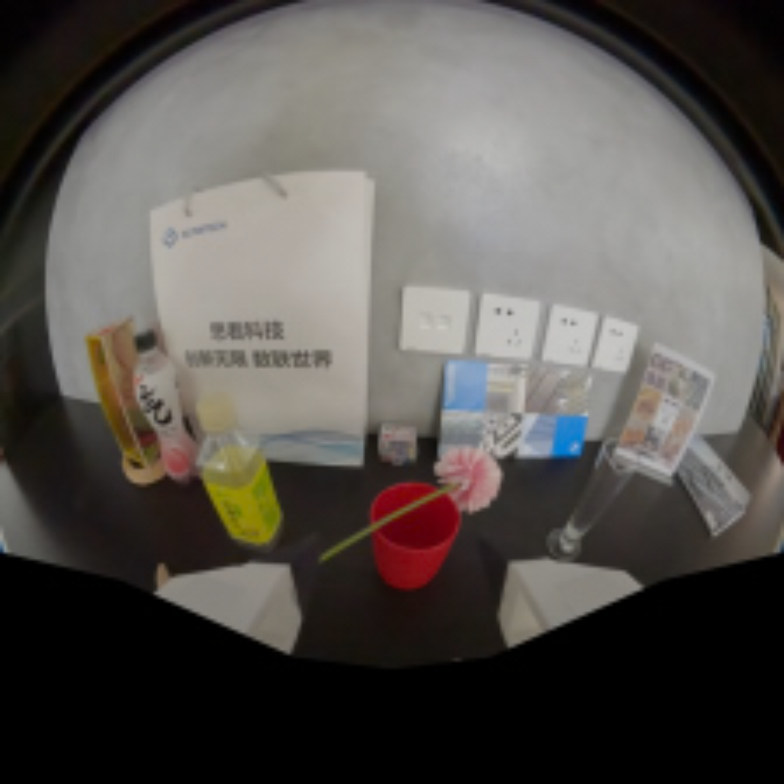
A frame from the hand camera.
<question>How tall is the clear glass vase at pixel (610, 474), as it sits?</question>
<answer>13.8 centimetres</answer>
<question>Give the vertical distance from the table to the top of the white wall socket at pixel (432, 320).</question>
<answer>21.8 centimetres</answer>
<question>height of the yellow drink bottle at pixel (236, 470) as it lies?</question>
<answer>17.0 centimetres</answer>
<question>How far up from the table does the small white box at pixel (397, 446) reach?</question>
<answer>2.8 centimetres</answer>
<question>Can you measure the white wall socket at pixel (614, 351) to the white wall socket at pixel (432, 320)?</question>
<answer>30.3 centimetres</answer>
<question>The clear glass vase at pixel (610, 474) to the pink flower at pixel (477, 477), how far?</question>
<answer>12.6 centimetres</answer>
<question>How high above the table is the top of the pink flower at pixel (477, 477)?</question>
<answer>11.0 centimetres</answer>
